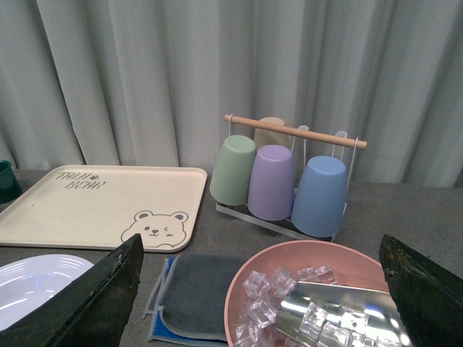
To back away from the pink bowl near column 354, row 269, should the gripper move toward the right or left side of the image?
Answer:
left
For a narrow frame that holds only half the photo, left or right, which half should go in so the part of the pink bowl near column 354, row 269 is included?
Answer:
right
